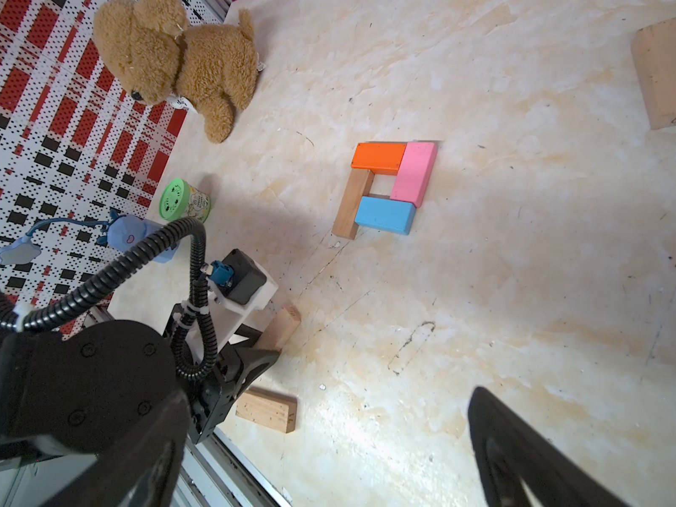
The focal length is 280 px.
The side offset from the fingertips to the pink block at pixel (419,152) works out to 0.10 m to the right.
Out of the orange block at pixel (377,157) and the blue block at pixel (388,215), the TCP is closer to the blue block.
From the wrist cam's viewpoint, getting the tool on the pink block at pixel (419,152) means going up.
The fingertips would draw level with the pink block at pixel (419,152) after a forward move of 0.24 m.
